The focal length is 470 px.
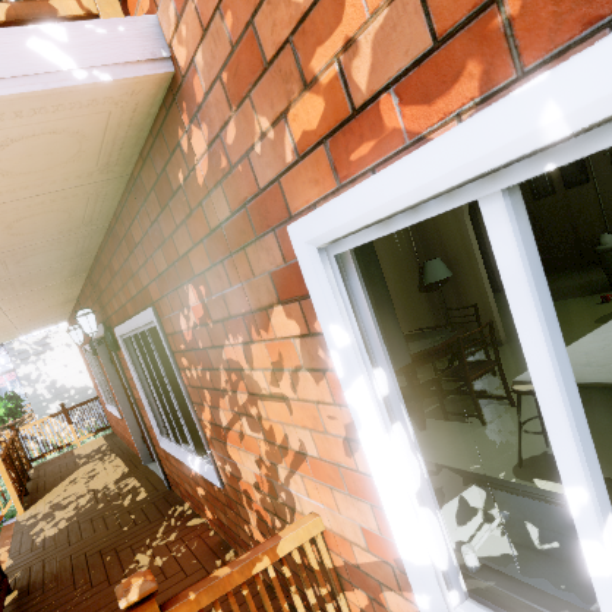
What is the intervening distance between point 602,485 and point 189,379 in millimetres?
2506

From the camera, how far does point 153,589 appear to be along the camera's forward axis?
158 centimetres

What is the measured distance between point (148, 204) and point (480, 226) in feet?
33.4

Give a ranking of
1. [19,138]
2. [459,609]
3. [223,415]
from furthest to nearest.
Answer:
[223,415]
[19,138]
[459,609]

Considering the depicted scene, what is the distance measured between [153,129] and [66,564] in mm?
4451

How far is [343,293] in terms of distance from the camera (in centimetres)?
137

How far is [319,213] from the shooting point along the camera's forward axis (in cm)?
128

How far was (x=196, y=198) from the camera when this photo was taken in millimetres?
1974

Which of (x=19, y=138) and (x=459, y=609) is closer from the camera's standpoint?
(x=459, y=609)

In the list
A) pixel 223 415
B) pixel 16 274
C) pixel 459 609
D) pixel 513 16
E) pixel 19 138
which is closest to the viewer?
pixel 513 16

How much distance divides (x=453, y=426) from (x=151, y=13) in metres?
4.34

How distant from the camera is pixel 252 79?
4.55ft

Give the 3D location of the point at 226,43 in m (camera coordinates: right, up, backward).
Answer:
(-0.25, 0.76, -1.44)

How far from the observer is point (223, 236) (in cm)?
189

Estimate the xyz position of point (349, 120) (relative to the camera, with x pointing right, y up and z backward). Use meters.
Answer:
(0.09, 0.42, -1.13)

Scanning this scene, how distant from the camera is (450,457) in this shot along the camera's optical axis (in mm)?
4202

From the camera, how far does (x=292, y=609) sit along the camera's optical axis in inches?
110

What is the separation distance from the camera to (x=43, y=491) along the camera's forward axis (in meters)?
7.31

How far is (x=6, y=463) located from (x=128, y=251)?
227 inches

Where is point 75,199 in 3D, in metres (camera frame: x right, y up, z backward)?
(-1.34, 0.61, -2.63)

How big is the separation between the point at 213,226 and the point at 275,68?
773mm

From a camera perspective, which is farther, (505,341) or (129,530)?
(505,341)

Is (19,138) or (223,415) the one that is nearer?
(19,138)
